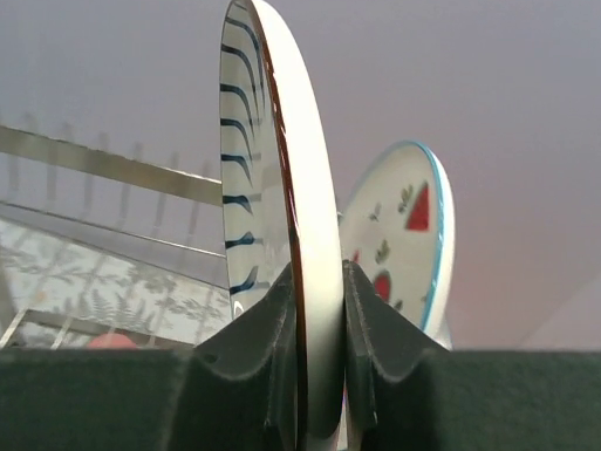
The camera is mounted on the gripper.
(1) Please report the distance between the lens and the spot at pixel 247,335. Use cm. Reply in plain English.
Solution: Seen from the camera, the spot at pixel 247,335 lies at a depth of 8.7 cm.
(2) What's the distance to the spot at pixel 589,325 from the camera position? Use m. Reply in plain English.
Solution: The spot at pixel 589,325 has a depth from the camera of 0.609 m.
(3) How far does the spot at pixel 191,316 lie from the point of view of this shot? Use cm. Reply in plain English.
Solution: Seen from the camera, the spot at pixel 191,316 lies at a depth of 73.3 cm.
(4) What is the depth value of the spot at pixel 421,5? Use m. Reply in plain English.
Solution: The distance from the camera to the spot at pixel 421,5 is 0.459 m.
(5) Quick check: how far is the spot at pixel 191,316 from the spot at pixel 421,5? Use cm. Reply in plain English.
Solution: The 3D distance between the spot at pixel 191,316 and the spot at pixel 421,5 comes to 54.5 cm.
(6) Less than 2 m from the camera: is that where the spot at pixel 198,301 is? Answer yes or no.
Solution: yes
